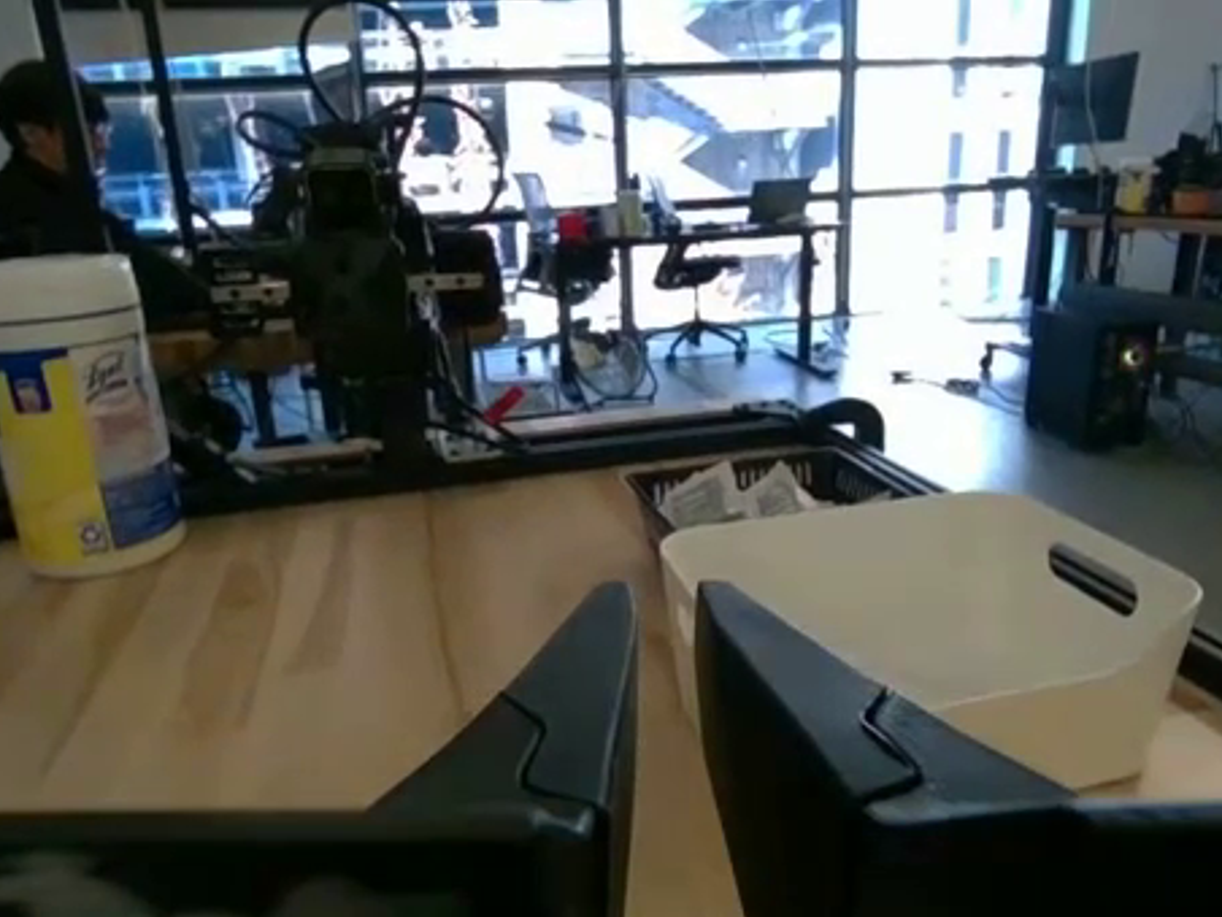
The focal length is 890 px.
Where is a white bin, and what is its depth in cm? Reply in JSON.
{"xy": [912, 580], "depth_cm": 45.7}
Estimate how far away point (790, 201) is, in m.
4.50
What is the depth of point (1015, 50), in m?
4.49
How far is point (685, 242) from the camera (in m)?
4.42
